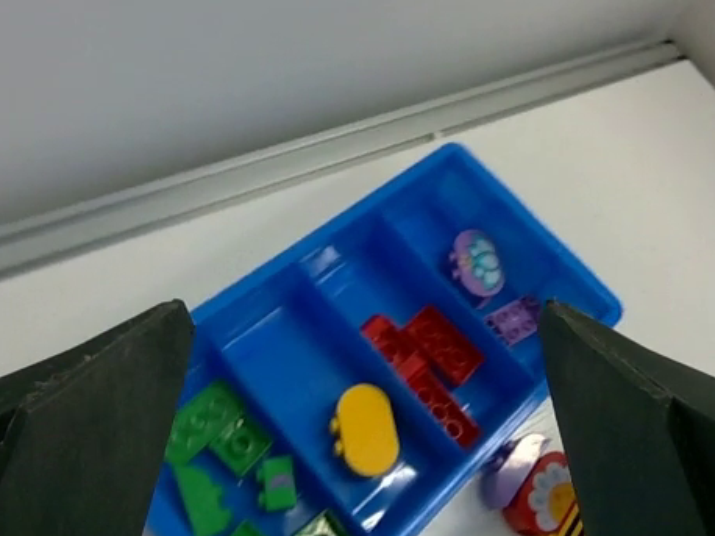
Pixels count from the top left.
Tell me how far the end effector's fingertips are from the blue tray seen at (x=292, y=352). In centimetres, please. Approx. 34.8 cm
